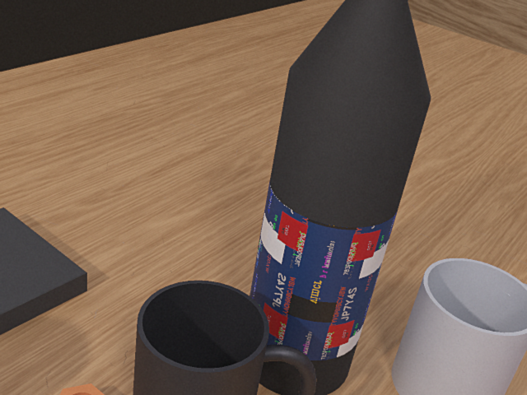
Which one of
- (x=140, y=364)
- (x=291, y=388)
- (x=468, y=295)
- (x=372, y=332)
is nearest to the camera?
(x=140, y=364)

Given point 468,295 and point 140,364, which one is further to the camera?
point 468,295

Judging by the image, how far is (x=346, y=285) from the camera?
42.6 centimetres

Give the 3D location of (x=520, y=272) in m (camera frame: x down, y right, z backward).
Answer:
(0.077, 0.262, -0.663)

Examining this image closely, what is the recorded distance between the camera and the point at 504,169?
867mm

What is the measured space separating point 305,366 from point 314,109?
0.515ft

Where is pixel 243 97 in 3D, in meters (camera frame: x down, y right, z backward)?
(-0.146, -0.029, -0.945)

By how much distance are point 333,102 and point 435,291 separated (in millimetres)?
216

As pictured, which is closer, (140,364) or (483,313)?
(140,364)

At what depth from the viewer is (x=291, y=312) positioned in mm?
440

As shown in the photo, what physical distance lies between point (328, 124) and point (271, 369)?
19.9cm

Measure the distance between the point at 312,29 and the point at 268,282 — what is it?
0.936 metres

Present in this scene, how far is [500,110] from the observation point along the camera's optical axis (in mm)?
1053

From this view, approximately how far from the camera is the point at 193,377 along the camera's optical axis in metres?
0.355

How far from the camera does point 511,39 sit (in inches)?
106.21

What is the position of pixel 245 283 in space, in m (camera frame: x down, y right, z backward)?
(0.078, -0.016, -0.584)

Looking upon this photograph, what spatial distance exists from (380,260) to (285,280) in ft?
0.218

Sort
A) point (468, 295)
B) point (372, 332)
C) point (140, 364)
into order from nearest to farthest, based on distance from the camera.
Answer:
point (140, 364) → point (468, 295) → point (372, 332)

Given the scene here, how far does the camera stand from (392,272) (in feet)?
2.068

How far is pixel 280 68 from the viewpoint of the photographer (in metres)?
1.070

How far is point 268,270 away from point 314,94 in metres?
0.133

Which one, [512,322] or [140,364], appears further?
[512,322]

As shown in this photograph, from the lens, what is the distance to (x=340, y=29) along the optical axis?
364 mm
